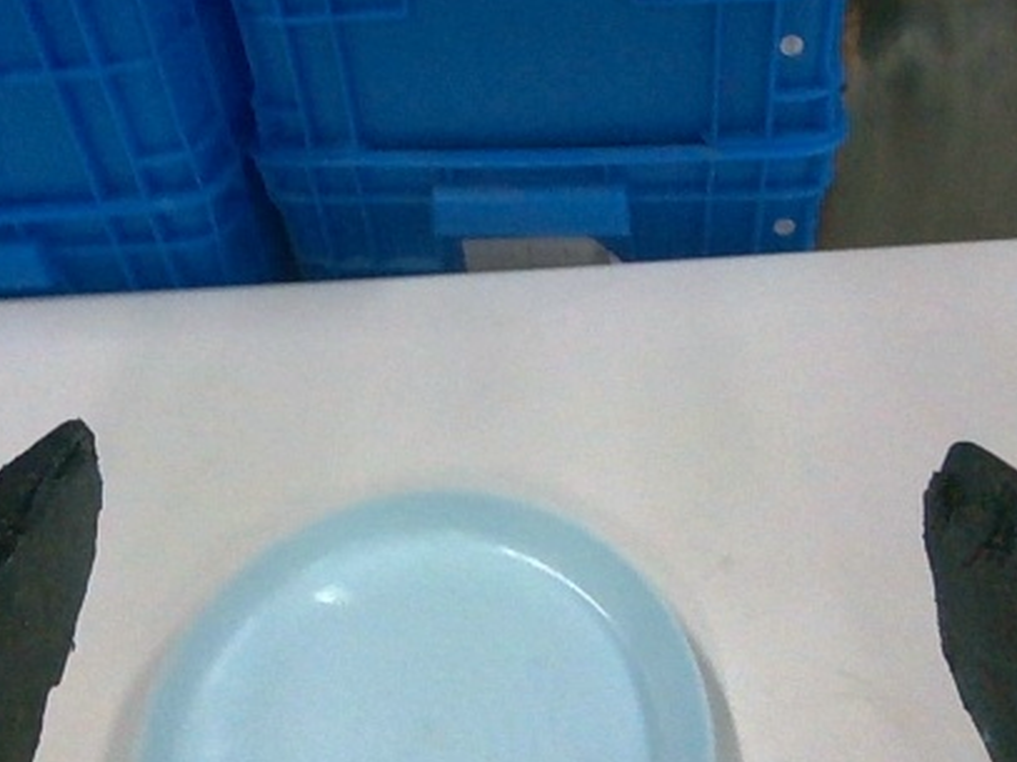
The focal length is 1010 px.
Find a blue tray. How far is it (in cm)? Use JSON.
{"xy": [431, 675], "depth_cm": 34.4}
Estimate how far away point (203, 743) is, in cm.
33.5
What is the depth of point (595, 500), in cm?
39.7
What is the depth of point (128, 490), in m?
0.44
